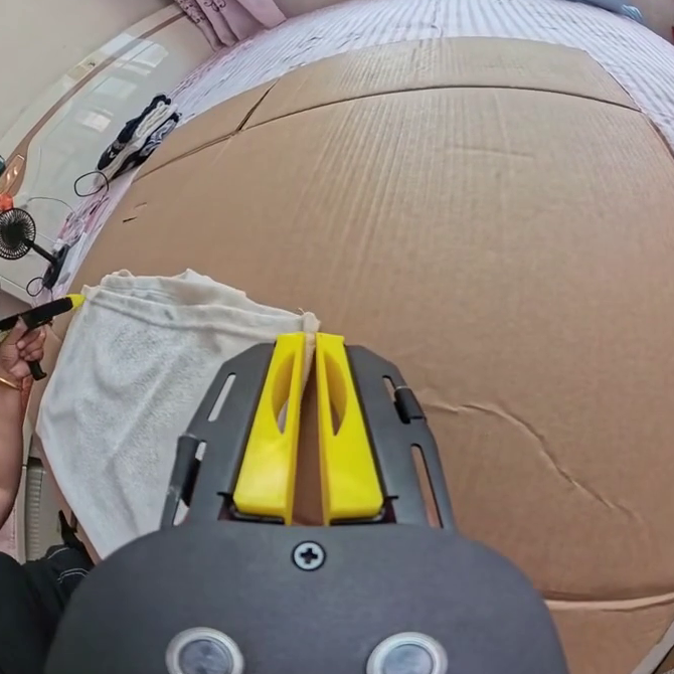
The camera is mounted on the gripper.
Work out whether the point at (532, 313) or the point at (431, 150) is the more distant one.
1) the point at (532, 313)
2) the point at (431, 150)
Answer:
2
I want the depth gap: how far behind the point at (497, 441) is the point at (146, 413)?
1) 0.13 m
2) 0.08 m
Answer:
1
Which is nearer to us in this shot, the point at (98, 171) or the point at (499, 448)?
1) the point at (98, 171)
2) the point at (499, 448)
Answer:
2
